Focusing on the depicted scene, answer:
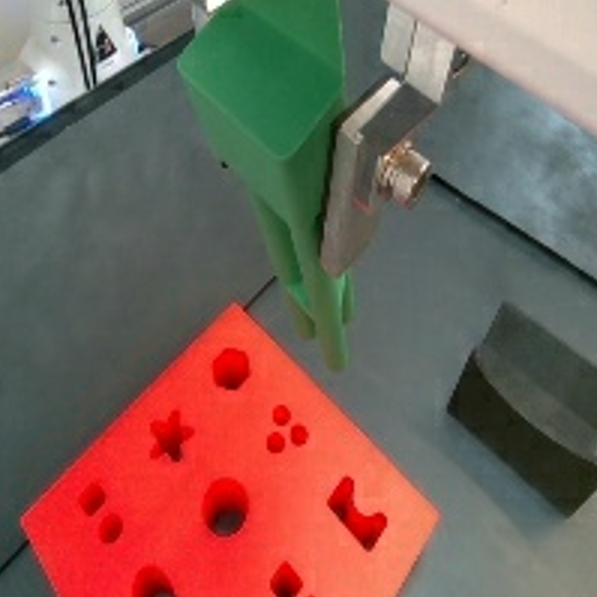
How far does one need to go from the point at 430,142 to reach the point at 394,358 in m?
0.259

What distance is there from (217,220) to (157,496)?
22.3 centimetres

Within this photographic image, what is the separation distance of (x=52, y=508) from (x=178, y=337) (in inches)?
6.46

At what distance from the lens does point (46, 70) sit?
559 millimetres

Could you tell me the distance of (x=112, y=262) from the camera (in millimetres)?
426

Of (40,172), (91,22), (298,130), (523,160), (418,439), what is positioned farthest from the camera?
(523,160)

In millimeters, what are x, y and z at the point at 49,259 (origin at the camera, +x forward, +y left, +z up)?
(392, 218, 26)

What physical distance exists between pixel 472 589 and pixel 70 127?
0.454m

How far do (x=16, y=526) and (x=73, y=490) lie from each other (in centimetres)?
6.8

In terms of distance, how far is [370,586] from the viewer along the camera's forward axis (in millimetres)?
343

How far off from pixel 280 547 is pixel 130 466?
12.9 cm

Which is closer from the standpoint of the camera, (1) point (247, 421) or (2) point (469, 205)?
(1) point (247, 421)

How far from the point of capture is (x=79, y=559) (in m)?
0.335

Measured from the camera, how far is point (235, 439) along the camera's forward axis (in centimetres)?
39.1

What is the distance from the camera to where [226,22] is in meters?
0.121

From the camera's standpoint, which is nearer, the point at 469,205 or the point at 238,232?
the point at 238,232

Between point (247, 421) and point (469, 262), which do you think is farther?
point (469, 262)

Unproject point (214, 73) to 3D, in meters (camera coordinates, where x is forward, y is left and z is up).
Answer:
(0.117, 0.021, 0.043)

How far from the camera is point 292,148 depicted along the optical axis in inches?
4.20

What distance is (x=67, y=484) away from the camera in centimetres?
36.0

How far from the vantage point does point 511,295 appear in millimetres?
555

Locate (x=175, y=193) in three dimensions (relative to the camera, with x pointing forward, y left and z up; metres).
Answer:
(0.464, 0.124, 0.080)

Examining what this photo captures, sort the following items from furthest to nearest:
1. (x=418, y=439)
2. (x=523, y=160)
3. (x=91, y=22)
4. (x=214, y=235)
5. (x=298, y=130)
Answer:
1. (x=523, y=160)
2. (x=91, y=22)
3. (x=214, y=235)
4. (x=418, y=439)
5. (x=298, y=130)
